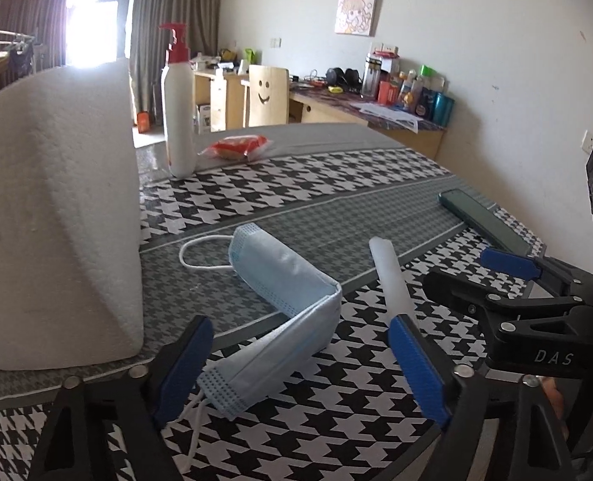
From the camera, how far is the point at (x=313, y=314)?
12.5 cm.
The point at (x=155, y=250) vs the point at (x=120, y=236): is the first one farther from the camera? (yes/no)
Yes
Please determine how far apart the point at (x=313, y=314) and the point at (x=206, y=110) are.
Somewhere around 252.6 cm.
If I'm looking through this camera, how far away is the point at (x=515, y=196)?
80.3 cm, roughly.
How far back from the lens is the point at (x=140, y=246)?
20.7 cm.
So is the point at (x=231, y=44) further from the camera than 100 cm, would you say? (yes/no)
Yes
